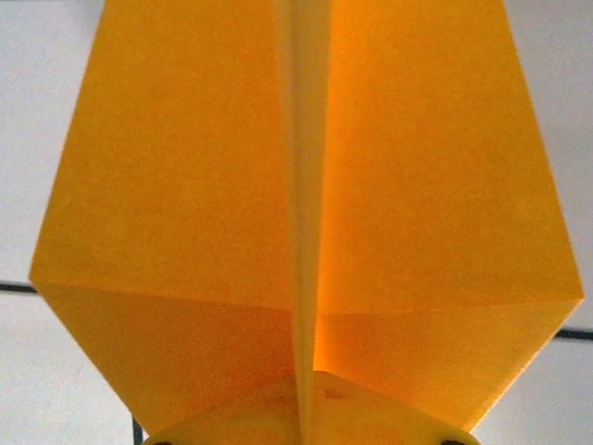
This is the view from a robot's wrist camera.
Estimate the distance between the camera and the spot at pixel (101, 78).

roughly 69 millimeters

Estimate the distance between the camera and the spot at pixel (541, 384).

roughly 134 millimeters

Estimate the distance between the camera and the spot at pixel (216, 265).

roughly 60 millimeters

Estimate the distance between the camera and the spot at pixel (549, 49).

roughly 119 millimeters

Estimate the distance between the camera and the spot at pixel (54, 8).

roughly 137 millimeters

